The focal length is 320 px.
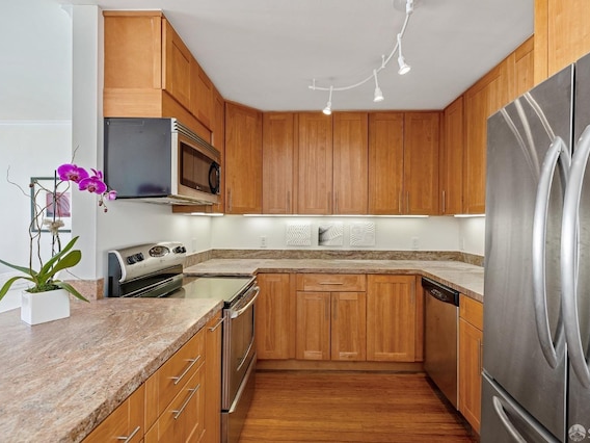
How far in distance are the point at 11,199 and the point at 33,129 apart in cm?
79

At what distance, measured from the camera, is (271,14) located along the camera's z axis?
168 cm

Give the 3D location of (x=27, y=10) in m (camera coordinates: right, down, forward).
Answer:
(-1.37, -1.08, 1.70)

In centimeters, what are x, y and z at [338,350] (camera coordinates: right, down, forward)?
(38, 113, 279)

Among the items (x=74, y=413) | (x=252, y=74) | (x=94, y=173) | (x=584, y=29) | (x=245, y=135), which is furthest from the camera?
(x=245, y=135)

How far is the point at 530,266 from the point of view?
0.96 m

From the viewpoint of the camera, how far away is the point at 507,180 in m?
1.09

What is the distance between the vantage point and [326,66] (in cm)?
221

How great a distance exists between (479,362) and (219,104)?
2.70 metres

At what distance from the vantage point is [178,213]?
2581mm

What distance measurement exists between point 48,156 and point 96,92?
263 cm

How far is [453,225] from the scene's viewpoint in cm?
331

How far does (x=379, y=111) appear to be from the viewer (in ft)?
10.1

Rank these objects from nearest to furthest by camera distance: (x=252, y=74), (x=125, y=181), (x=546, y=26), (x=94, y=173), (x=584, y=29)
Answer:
(x=584, y=29) < (x=546, y=26) < (x=94, y=173) < (x=125, y=181) < (x=252, y=74)

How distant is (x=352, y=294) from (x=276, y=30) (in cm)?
207

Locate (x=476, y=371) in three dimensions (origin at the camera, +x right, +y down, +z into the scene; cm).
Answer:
(106, 88, 183)

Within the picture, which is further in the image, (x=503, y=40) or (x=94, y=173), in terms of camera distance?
(x=503, y=40)

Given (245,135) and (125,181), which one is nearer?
(125,181)

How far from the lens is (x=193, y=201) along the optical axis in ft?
7.08

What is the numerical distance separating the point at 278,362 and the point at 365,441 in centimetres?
110

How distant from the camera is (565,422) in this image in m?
0.82

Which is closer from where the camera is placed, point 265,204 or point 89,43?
point 89,43

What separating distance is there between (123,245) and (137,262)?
156 mm
